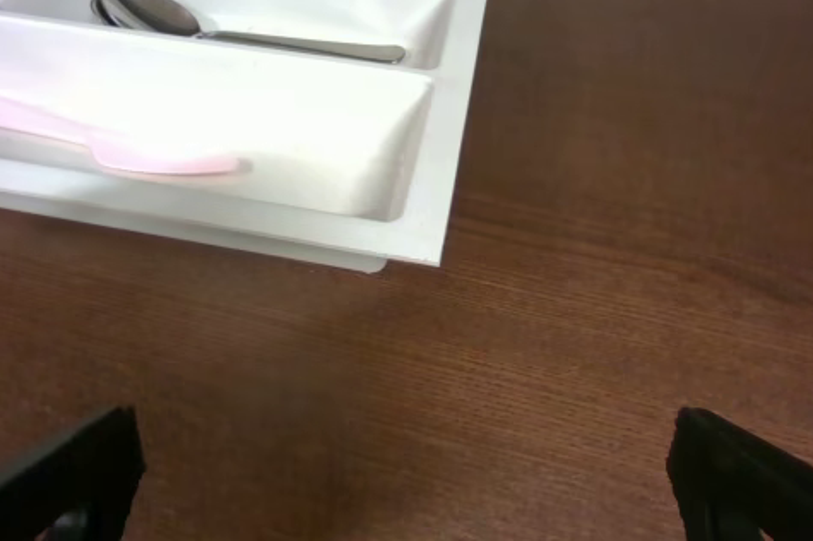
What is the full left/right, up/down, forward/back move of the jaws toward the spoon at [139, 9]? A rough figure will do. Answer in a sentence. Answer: 16 centimeters left, 5 centimeters up and 28 centimeters forward to get there.
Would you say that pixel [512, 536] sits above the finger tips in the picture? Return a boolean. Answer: False.
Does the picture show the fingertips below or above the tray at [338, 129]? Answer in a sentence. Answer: The fingertips appear below the tray at [338, 129] in the picture.
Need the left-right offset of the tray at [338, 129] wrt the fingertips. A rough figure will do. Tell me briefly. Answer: Approximately 3 centimeters left.
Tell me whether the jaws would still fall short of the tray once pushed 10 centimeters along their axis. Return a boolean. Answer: True
